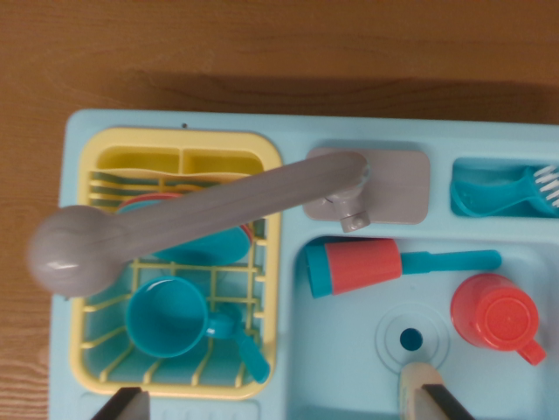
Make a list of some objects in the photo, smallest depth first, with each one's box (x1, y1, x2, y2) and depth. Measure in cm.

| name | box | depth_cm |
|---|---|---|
| gray toy faucet | [28, 151, 369, 297] | 17.9 |
| teal brush | [451, 165, 559, 217] | 37.5 |
| red cup | [451, 273, 546, 366] | 38.5 |
| yellow dish rack | [70, 128, 281, 400] | 39.3 |
| red cup | [325, 239, 402, 295] | 39.5 |
| teal bowl | [117, 200, 252, 266] | 39.7 |
| teal cup | [126, 276, 235, 358] | 42.4 |
| blue toy sink | [49, 110, 559, 420] | 43.1 |

